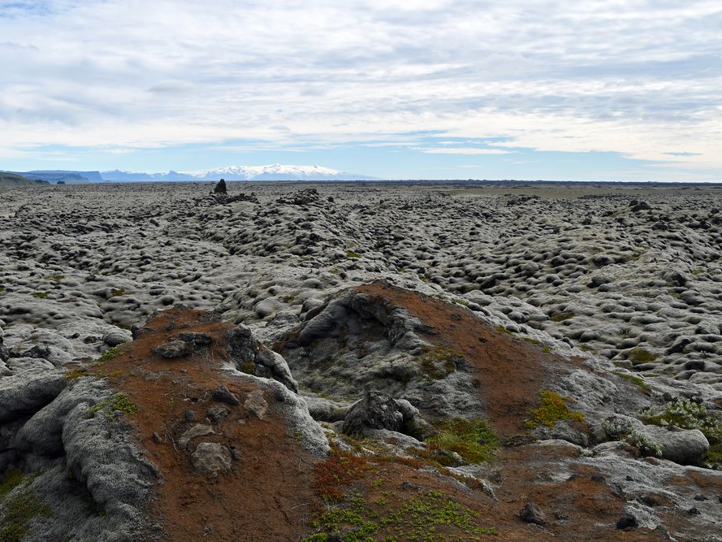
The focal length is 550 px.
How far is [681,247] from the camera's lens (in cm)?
4367

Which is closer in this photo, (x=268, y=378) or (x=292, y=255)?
(x=268, y=378)

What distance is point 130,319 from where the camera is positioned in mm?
26971

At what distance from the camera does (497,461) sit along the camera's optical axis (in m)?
12.3

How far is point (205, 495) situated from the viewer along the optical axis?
893 centimetres

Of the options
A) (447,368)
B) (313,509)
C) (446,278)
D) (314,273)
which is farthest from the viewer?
(446,278)

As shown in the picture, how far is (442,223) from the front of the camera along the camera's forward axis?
64.8 metres

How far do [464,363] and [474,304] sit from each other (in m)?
8.19

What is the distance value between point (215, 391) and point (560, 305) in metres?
21.9

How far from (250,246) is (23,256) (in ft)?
56.1

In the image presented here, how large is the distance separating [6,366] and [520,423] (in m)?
15.6

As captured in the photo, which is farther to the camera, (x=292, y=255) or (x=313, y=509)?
(x=292, y=255)

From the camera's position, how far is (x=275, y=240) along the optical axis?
1731 inches

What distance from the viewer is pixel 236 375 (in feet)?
40.4

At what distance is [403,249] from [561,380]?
31794 millimetres

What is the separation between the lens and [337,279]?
2902 centimetres

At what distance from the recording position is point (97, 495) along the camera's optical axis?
28.9 ft

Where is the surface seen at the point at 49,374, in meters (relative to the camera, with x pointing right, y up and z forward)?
(-6.76, -2.24, 11.93)

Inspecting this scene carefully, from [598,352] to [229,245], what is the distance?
3317 cm

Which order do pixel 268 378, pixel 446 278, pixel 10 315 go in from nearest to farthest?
pixel 268 378
pixel 10 315
pixel 446 278

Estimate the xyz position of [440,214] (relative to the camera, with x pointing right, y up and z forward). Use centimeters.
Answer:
(1060, 758, 7357)

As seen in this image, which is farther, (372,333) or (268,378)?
(372,333)

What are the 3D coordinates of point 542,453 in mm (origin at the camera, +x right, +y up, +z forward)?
(4137, -4139, 12575)
